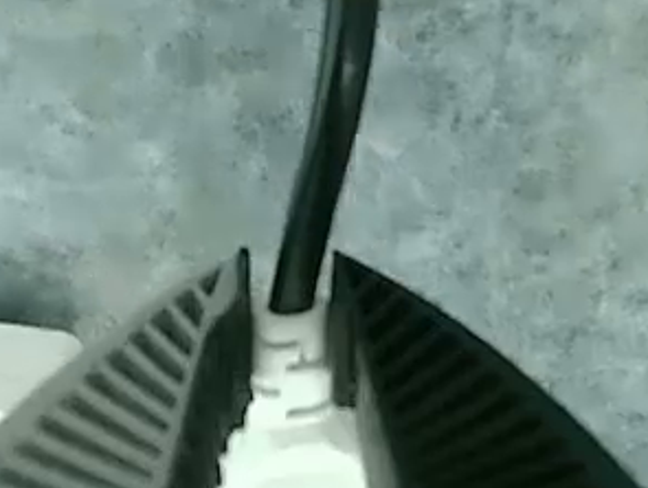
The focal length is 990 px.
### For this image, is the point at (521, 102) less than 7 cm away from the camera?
no

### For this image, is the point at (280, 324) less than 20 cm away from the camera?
yes

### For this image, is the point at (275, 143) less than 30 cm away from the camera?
yes

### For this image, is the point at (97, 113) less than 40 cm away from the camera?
yes

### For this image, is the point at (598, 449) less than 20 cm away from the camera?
yes

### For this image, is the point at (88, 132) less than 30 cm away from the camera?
yes

